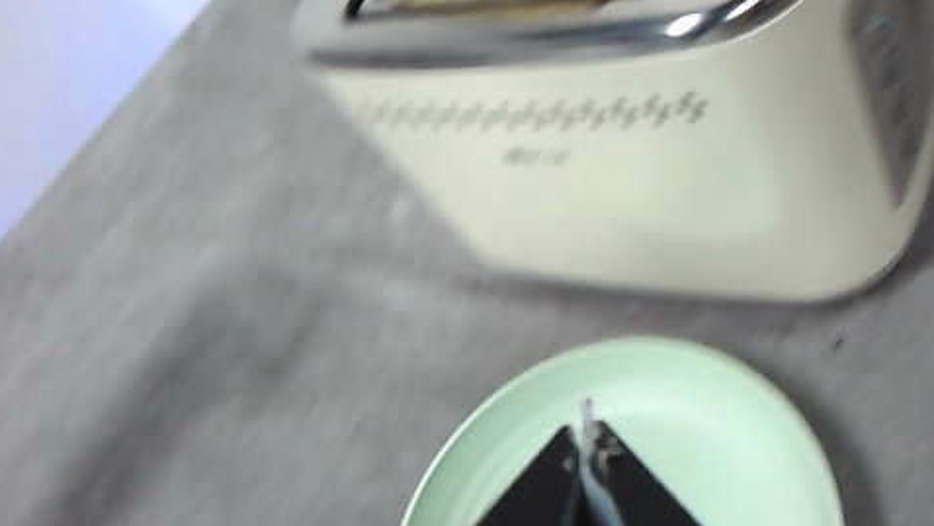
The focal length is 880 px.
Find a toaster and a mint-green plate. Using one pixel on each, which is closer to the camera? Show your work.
Toaster: at (716, 122), depth ≈ 31.1 cm
Mint-green plate: at (716, 431), depth ≈ 39.7 cm
Depths: 31.1 < 39.7
Answer: toaster
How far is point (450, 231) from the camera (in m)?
0.558
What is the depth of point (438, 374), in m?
0.490
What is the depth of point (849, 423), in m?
0.375
